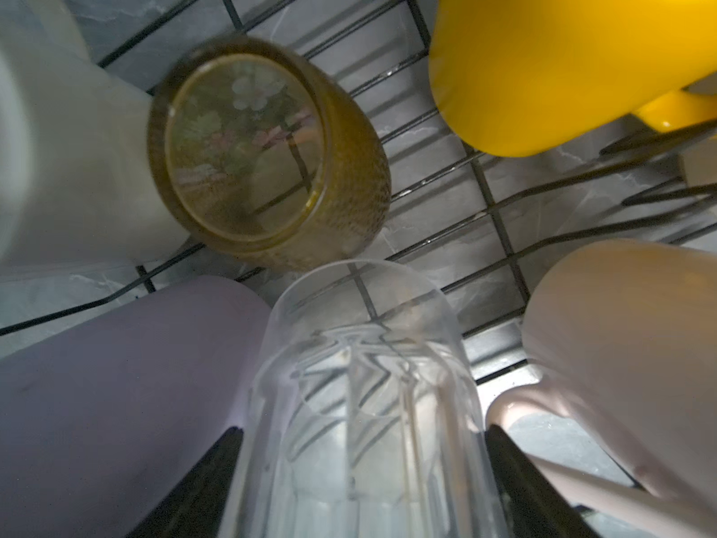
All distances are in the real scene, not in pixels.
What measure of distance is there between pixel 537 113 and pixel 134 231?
6.36 inches

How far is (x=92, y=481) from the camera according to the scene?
0.075 m

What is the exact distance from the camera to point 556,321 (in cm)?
12.0

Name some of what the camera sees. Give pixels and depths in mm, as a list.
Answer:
- tumbler (93,395): 87 mm

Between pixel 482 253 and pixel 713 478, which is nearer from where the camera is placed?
pixel 713 478

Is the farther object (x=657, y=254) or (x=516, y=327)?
(x=516, y=327)

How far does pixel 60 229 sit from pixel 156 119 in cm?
6.1

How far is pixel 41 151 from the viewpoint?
0.298 ft

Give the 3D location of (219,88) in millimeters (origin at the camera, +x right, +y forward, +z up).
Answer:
(-35, 78, 43)

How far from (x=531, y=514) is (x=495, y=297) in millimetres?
118

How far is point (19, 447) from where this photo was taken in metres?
0.071

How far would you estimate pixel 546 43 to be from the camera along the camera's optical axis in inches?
2.66

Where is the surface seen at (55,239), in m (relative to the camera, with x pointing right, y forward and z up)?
(-0.102, 0.105, 0.009)

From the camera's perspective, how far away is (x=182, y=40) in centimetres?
17.1

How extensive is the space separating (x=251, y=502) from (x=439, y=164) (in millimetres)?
157

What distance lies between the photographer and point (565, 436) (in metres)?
0.175

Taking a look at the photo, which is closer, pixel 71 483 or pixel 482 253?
pixel 71 483

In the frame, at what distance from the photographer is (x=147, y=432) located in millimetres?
90
